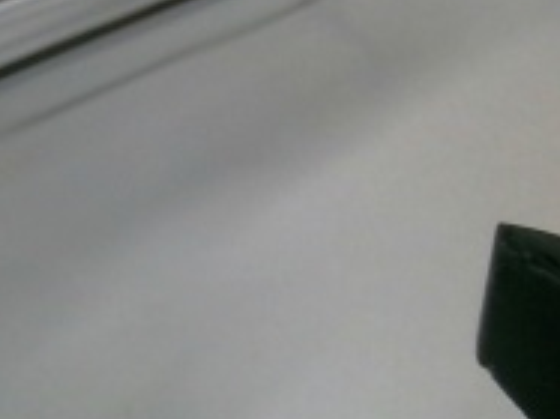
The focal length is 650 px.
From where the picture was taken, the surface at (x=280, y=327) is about 7.4 inches away.
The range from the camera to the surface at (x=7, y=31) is 9.2 inches.
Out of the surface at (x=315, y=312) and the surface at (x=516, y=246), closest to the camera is the surface at (x=516, y=246).
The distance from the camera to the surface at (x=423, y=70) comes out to 10.9 inches.
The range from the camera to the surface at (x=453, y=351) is 7.8 inches.
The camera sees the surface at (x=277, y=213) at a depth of 8.4 inches.
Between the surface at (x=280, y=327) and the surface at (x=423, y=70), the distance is 5.4 inches.
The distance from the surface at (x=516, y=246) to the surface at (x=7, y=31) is 8.2 inches.
